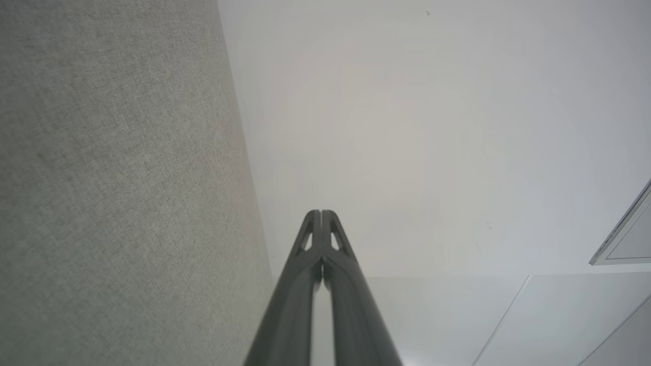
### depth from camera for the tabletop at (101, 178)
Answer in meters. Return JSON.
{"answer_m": 0.142}

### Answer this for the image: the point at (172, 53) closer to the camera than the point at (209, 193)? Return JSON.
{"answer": true}

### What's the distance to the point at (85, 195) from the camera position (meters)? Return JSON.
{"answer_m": 0.132}

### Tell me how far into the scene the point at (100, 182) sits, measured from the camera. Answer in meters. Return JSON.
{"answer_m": 0.142}

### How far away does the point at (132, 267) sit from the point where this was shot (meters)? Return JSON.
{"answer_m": 0.162}

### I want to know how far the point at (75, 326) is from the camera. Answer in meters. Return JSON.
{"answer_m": 0.125}

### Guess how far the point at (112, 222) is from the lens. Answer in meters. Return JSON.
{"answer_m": 0.148}

